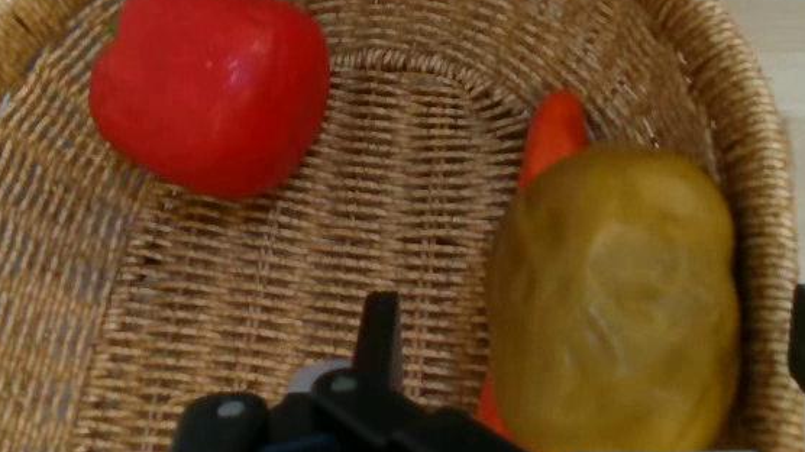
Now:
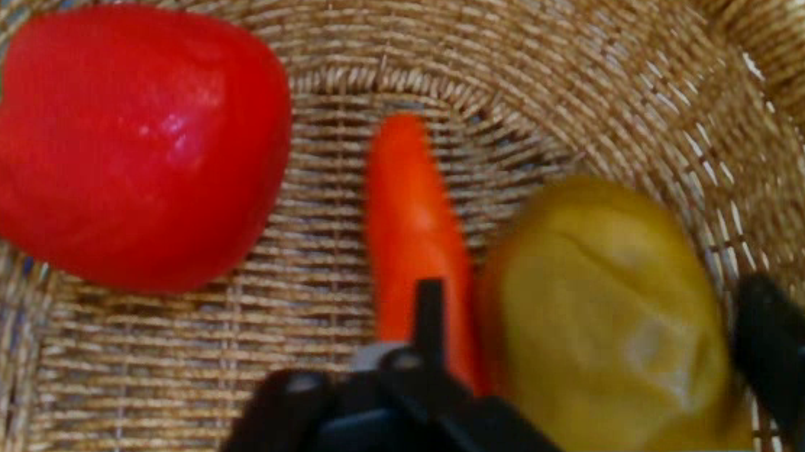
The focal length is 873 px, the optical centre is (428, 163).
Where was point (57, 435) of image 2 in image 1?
[130, 304]
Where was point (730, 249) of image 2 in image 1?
hidden
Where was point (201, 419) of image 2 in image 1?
[238, 303]
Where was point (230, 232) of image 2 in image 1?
[268, 154]
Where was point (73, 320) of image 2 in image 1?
[153, 222]
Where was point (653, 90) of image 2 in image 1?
[620, 81]
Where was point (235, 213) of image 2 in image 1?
[272, 139]
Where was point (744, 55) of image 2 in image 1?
[677, 51]
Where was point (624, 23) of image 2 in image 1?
[598, 25]
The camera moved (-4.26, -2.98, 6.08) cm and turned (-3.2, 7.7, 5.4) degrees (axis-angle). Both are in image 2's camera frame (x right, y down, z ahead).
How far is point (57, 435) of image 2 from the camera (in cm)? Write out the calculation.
In image 1: (130, 304)
Lens distortion: small
Corrected for the turn = (130, 304) rotated by (3.2, -7.7, -5.4) degrees = (9, 295)
Parallax in y = 295 - 435 = -140 px
Pixels from centre = 295 - 163 = 132 px
Depth = (focal length × move down - pixels from centre × move ahead) / parallax = (873 × (-2.98) - 132 × 6.08) / (-140) = (-2601.54 - 802.56) / (-140) = -3404.1 / (-140) = 24.3 cm
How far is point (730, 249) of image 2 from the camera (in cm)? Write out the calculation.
In image 1: hidden, so can't triangulate
Depth ≈ 23.3 cm
